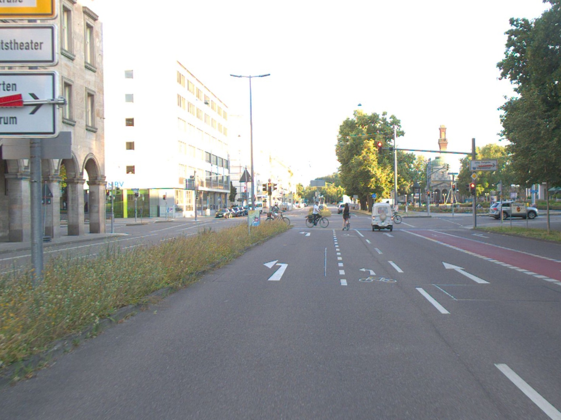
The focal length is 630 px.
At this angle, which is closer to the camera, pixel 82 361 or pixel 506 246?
pixel 82 361

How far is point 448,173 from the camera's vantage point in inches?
2622

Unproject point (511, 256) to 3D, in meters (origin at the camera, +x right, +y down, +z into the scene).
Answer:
(7.10, 1.38, 19.10)

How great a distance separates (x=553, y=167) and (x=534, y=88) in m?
4.33

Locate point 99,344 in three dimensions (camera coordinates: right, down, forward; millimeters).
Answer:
(-2020, 1439, 7265)

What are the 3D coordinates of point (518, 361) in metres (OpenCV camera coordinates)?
(2.43, 1.48, 6.33)

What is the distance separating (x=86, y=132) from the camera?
4161 cm

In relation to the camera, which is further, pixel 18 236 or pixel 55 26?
pixel 18 236

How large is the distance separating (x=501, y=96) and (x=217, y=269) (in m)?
32.4

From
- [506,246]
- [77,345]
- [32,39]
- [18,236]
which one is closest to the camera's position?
[77,345]

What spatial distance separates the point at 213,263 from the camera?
15.7 metres

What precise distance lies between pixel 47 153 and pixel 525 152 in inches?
1110

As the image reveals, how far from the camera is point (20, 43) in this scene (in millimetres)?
8100

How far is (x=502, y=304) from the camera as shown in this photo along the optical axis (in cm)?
992

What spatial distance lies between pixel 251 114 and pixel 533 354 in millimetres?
31070

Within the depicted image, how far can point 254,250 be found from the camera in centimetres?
2174

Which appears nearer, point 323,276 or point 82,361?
point 82,361

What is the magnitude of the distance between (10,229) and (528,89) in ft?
104

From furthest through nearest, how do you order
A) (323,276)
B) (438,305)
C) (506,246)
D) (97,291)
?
(506,246)
(323,276)
(438,305)
(97,291)

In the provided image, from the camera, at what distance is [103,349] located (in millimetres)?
6999

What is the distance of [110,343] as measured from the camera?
7.30 metres

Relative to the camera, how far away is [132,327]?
8214 millimetres

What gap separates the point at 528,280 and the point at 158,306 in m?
7.88
